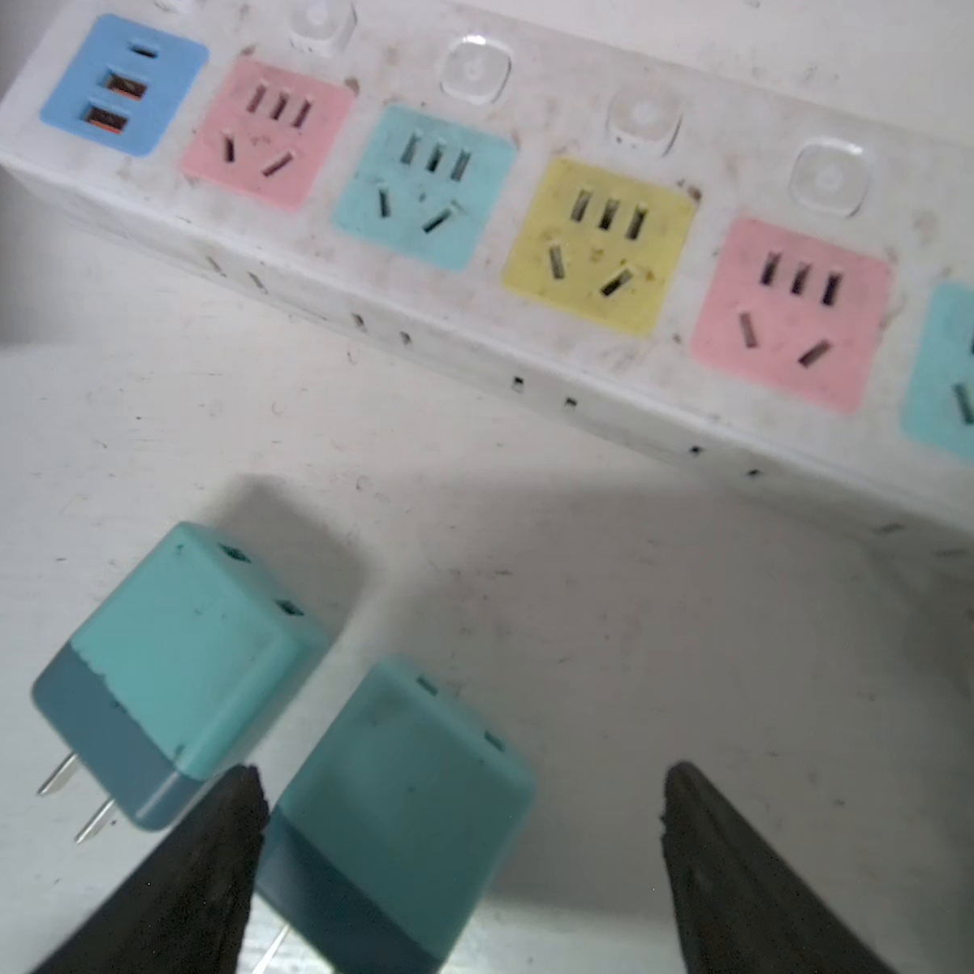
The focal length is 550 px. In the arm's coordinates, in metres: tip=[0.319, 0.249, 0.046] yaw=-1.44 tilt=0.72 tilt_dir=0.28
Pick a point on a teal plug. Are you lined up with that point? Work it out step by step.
Teal plug: at (176, 674)
Going straight down, the gripper lands at: (464, 773)
Error right in the image ≈ -0.057 m
Error up in the image ≈ 0.017 m
Image right, in the arm's axes = (cos(yaw), sin(yaw)) = (cos(-1.44), sin(-1.44)) = (0.130, -0.991)
Image up, in the arm's axes = (-sin(yaw), cos(yaw)) = (0.991, 0.130)
Move = error right × image right + error up × image up = -0.057 × (0.130, -0.991) + 0.017 × (0.991, 0.130) = (0.009, 0.059) m
New position = tip + move = (0.319, 0.249) + (0.009, 0.059) = (0.328, 0.308) m
Length of the move = √(0.009² + 0.059²) = 0.060 m
Lined up (within 0.02 m)? 0.060 ≥ 0.02, so no
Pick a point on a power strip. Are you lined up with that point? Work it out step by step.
Power strip: at (933, 339)
Going straight down, the gripper lands at: (464, 773)
Error right in the image ≈ 0.096 m
Error up in the image ≈ 0.078 m
Image right, in the arm's axes = (cos(yaw), sin(yaw)) = (cos(-1.44), sin(-1.44)) = (0.130, -0.991)
Image up, in the arm's axes = (-sin(yaw), cos(yaw)) = (0.991, 0.130)
Move = error right × image right + error up × image up = 0.096 × (0.130, -0.991) + 0.078 × (0.991, 0.130) = (0.090, -0.085) m
New position = tip + move = (0.319, 0.249) + (0.090, -0.085) = (0.409, 0.164) m
Length of the move = √(0.090² + (-0.085)²) = 0.124 m
Lined up (within 0.02 m)? 0.124 ≥ 0.02, so no
